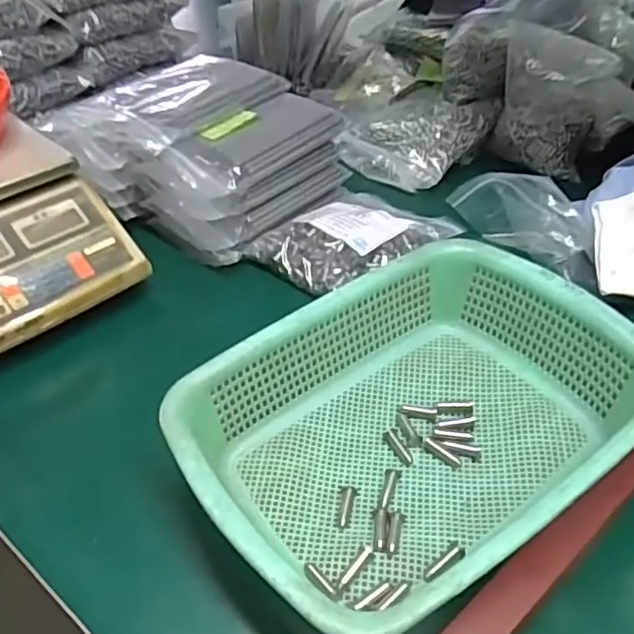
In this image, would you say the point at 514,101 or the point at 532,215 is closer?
the point at 532,215

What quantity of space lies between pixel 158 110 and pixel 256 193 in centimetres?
12.5

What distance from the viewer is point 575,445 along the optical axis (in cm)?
43.1

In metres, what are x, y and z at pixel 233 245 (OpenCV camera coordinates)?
(-0.083, -0.068, 0.619)

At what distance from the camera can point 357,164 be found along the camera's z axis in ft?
2.529

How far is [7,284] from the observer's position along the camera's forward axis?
530 millimetres

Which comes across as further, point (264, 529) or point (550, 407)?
point (550, 407)

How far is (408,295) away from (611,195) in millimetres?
229

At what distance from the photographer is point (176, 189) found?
617mm

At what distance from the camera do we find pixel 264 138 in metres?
0.620

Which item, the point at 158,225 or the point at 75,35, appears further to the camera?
the point at 75,35

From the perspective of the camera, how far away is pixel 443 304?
51.4 centimetres

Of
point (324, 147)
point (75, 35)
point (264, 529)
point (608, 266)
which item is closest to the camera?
point (264, 529)

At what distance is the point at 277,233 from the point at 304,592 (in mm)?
406

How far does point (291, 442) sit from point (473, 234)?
327 mm

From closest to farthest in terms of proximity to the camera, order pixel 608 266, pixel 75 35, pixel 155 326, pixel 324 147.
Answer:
1. pixel 608 266
2. pixel 155 326
3. pixel 324 147
4. pixel 75 35

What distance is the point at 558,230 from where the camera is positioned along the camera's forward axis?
0.586 m

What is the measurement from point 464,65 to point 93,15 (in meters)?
0.496

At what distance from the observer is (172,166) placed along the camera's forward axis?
0.606m

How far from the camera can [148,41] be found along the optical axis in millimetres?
946

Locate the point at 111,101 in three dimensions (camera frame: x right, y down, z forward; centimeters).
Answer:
(-20.6, -21.2, 64.4)

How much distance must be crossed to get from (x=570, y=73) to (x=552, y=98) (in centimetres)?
3.4

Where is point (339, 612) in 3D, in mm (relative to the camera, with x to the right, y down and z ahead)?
(11, 145, 281)
